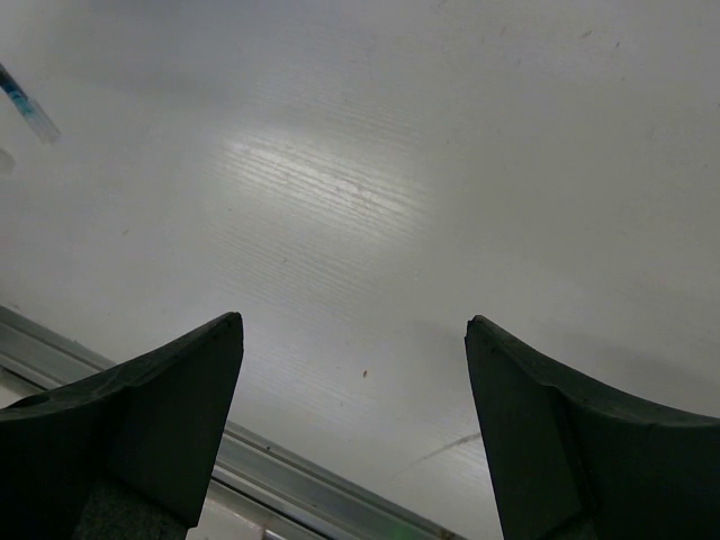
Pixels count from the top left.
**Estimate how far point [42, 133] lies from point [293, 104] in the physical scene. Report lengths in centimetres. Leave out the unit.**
23.6

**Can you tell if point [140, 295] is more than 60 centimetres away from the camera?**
Nope

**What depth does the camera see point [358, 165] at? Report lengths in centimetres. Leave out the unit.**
31.4

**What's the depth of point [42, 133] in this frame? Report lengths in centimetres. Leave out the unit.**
38.1

